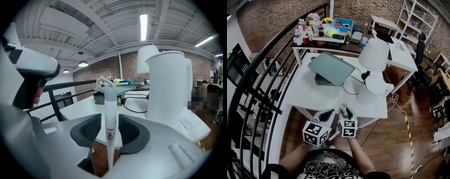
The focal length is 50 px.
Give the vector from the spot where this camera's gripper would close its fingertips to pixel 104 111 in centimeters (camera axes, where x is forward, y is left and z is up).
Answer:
(16.6, 3.0, -7.3)

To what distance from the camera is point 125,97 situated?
1.424 ft

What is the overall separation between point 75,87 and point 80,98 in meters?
1.282

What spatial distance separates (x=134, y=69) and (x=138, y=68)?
2517 millimetres

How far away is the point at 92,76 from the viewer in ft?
12.377

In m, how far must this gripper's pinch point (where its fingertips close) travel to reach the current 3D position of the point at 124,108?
0.196

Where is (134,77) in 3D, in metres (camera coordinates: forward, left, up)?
(2.527, -1.212, 0.546)

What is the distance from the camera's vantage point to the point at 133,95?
1.520 feet

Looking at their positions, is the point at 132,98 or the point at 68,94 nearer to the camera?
the point at 132,98

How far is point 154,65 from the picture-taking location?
12.0cm

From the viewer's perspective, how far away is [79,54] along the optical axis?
9.233 ft

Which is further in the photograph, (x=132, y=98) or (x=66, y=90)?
(x=66, y=90)

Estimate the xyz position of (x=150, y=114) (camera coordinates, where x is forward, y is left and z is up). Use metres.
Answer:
(0.150, -0.140, -0.095)

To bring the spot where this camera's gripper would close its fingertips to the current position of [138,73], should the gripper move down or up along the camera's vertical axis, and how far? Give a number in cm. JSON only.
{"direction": "up", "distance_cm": 15.9}

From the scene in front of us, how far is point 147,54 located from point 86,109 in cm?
50.1

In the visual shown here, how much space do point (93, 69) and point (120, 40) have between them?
8.167 feet

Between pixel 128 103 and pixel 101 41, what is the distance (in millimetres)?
2958

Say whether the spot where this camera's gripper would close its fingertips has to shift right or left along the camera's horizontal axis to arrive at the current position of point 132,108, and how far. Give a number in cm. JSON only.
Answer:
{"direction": "right", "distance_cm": 12.0}

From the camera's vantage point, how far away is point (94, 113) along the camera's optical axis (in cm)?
26.3

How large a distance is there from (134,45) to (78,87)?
5474 millimetres

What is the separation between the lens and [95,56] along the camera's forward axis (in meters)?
3.294

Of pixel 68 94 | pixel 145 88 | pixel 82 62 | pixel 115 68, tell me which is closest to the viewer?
pixel 145 88

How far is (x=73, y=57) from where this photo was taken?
9.661 ft

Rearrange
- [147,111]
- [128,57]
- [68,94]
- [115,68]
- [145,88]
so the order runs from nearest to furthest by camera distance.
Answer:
[147,111]
[145,88]
[128,57]
[115,68]
[68,94]

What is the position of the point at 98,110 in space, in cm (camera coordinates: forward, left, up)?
(29.2, 7.5, -12.7)

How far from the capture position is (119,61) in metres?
2.584
